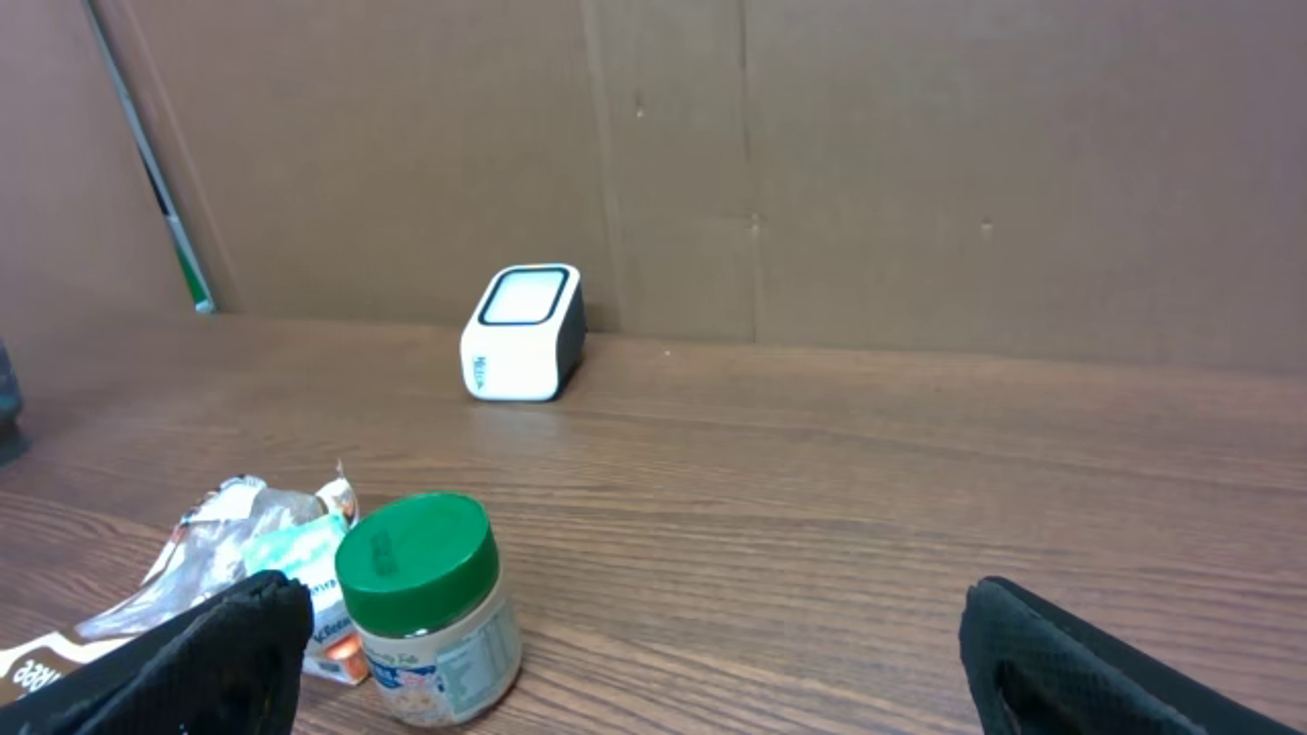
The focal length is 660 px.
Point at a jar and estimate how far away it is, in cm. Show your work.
Position in the image: (419, 572)
Edge pixels: (361, 633), (505, 588)
Apparent span = sqrt((505 - 361)^2 + (633 - 588)^2) = 151 px
True span: about 5.9 cm
Depth = focal length * true span / apparent span = 660 * 5.9 / 151 = 25.8 cm
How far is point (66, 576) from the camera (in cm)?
42.0
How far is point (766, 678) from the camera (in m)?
0.300
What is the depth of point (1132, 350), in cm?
52.8
